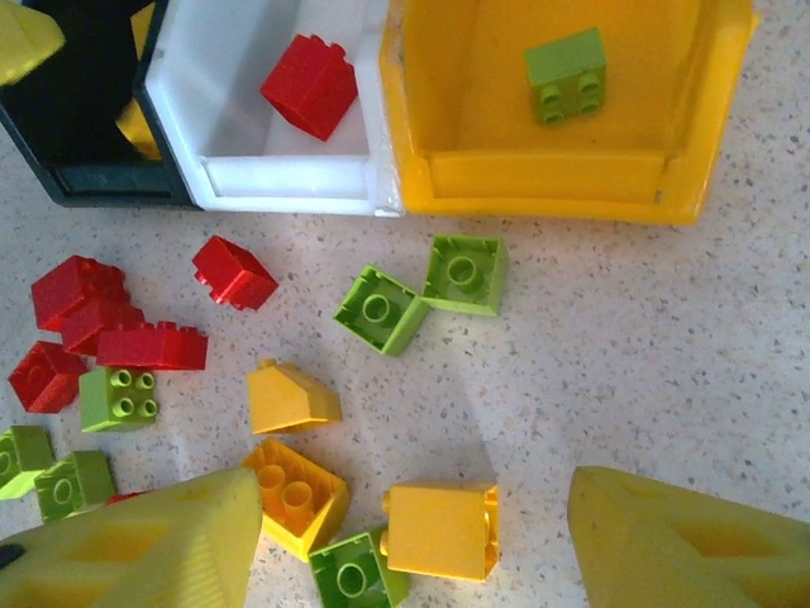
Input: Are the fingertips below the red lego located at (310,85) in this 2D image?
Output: yes
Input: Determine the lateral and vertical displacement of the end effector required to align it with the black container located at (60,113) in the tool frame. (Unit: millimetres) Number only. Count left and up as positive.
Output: [216, 47]
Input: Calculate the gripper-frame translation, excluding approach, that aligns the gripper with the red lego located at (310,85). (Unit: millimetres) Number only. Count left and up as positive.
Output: [52, 63]
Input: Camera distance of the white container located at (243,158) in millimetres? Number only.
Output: 245
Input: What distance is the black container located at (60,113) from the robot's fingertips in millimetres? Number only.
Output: 337
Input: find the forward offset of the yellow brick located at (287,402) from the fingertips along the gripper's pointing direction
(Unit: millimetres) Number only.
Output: 113
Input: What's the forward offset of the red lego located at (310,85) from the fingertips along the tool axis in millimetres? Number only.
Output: 212
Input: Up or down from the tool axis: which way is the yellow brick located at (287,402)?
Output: down
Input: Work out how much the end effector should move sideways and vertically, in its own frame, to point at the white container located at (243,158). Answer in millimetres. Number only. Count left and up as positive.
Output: [83, 31]
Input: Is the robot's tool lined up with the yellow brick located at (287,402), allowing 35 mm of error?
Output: no
